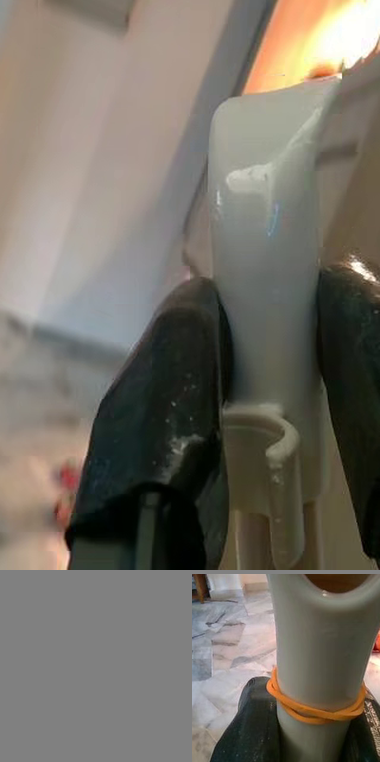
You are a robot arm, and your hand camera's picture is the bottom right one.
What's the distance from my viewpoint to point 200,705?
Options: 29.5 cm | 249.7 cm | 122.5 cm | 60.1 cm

122.5 cm

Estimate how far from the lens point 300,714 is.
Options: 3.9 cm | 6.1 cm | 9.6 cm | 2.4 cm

6.1 cm

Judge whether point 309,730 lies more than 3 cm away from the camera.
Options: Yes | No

Yes

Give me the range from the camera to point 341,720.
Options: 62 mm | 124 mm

62 mm

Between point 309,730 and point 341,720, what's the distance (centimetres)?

0.8 cm.

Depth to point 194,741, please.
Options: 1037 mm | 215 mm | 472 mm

1037 mm

